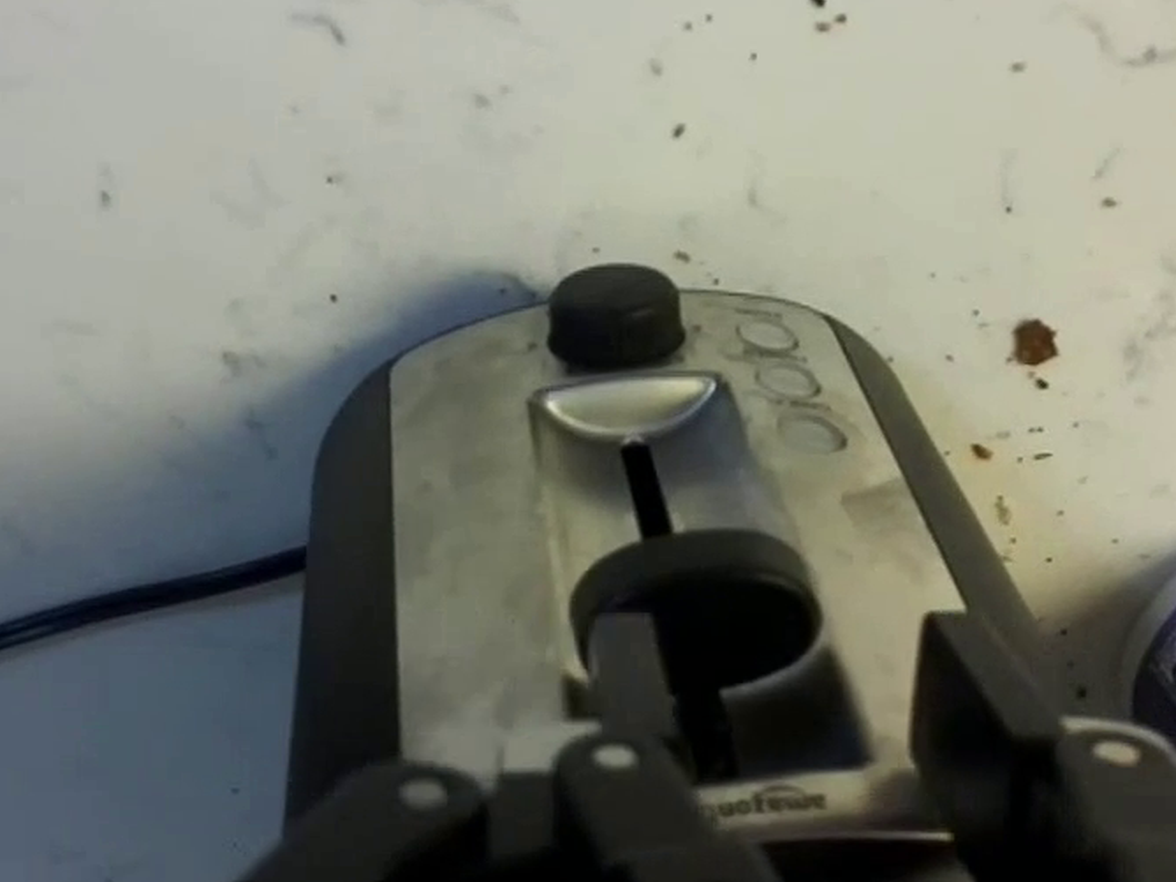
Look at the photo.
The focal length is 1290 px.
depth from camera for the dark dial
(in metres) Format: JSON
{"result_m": 0.259}
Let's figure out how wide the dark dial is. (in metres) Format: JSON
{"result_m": 0.027}
